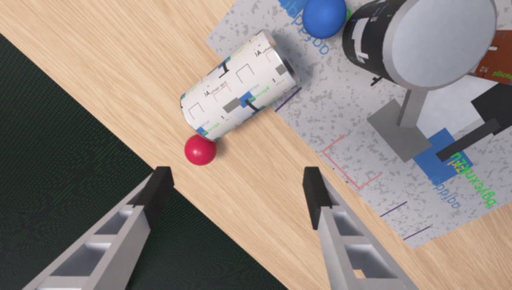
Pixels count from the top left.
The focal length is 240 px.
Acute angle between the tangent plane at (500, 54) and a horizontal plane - 90°
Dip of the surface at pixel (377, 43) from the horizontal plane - 90°
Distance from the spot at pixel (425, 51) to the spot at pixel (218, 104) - 0.171 m
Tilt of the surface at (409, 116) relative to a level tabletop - 0°
